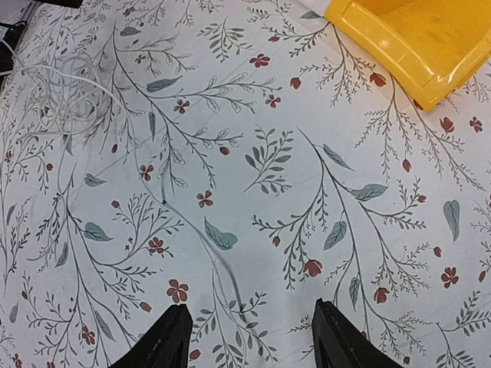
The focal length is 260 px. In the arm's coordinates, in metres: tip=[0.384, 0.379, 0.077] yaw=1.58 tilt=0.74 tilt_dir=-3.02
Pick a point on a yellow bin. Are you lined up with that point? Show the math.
Yellow bin: at (432, 42)
Where the gripper would land if it went straight down: (260, 292)
Offset right in the image: about 0.194 m
Offset up in the image: about 0.219 m
Image right, in the arm's axes = (cos(yaw), sin(yaw)) = (cos(1.58), sin(1.58)) = (-0.009, 1.000)
Image up, in the arm's axes = (-sin(yaw), cos(yaw)) = (-1.000, -0.009)
Move = offset right * image right + offset up * image up = 0.194 * (-0.009, 1.000) + 0.219 * (-1.000, -0.009) = (-0.221, 0.192) m
New position = tip + move = (0.384, 0.379) + (-0.221, 0.192) = (0.163, 0.571) m
Distance to move = sqrt((-0.221)^2 + 0.192^2) = 0.293 m
Lined up (within 0.02 m)? 0.293 >= 0.02, so no
